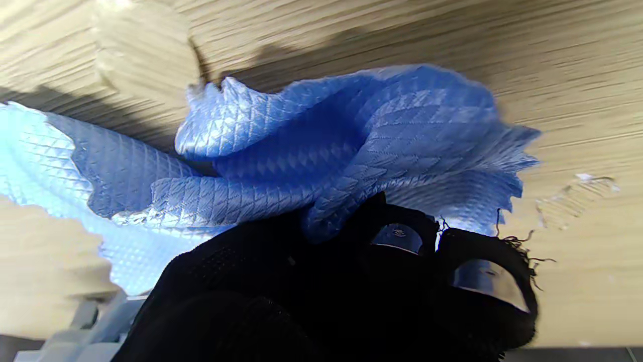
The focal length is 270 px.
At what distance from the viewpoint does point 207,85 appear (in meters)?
0.081

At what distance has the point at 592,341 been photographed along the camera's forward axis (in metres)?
0.375

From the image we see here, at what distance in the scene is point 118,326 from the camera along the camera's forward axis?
229 mm

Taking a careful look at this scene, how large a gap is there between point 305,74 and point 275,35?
0.014m

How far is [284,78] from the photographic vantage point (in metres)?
0.079

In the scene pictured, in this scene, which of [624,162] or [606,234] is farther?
[606,234]

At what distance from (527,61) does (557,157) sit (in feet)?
0.148

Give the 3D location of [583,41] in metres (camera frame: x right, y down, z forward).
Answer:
(0.063, -0.034, 0.062)

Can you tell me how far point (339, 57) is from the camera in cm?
7.0

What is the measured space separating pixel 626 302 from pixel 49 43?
1.268 feet

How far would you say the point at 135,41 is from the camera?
2.66 inches

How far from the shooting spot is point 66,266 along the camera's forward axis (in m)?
0.222

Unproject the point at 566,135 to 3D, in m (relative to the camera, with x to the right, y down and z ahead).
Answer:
(0.079, -0.016, 0.085)

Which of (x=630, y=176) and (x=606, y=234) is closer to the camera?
(x=630, y=176)

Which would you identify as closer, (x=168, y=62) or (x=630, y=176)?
(x=168, y=62)

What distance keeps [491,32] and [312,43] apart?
41 mm

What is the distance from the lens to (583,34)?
0.200ft
